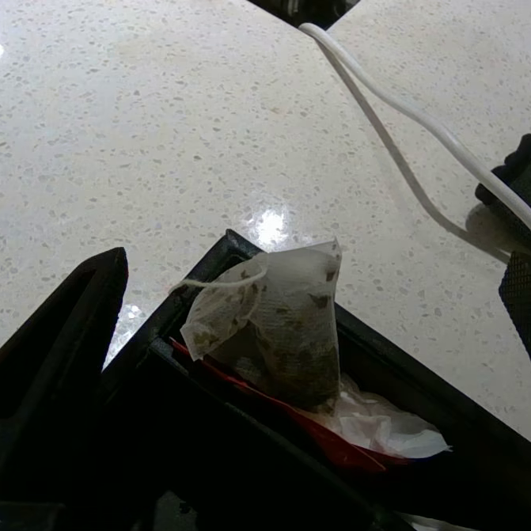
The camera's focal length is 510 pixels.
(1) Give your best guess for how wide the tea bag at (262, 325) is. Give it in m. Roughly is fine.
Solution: The tea bag at (262, 325) has a width of 0.04m.
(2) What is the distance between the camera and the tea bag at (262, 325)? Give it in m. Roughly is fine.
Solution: The picture puts the tea bag at (262, 325) at a depth of 0.13m.
